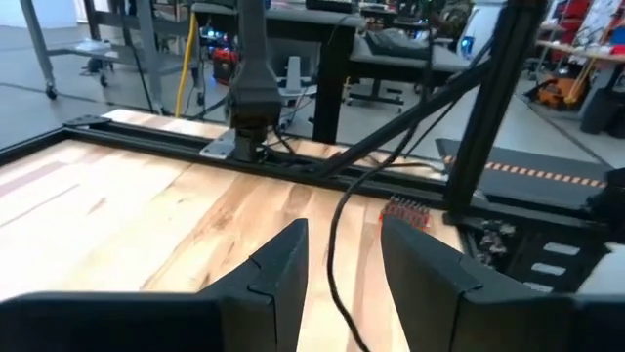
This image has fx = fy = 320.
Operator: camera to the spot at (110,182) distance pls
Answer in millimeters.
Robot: 489mm
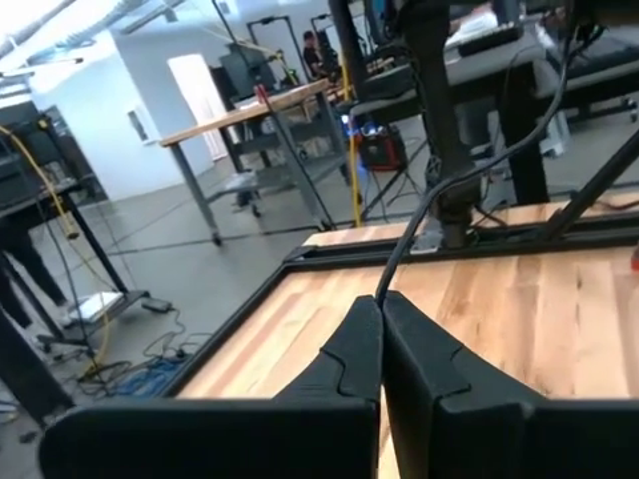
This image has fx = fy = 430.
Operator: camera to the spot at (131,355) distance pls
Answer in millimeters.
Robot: 2494mm
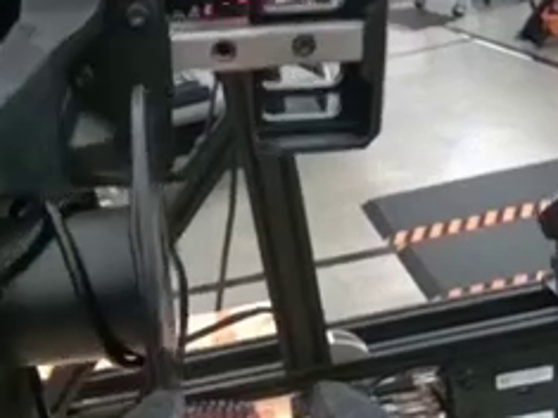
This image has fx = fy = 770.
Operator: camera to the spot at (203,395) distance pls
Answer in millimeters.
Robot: 621mm
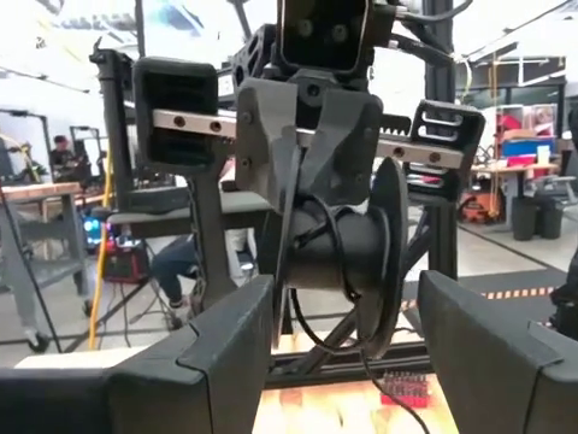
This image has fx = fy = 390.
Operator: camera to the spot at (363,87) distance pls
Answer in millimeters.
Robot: 211mm
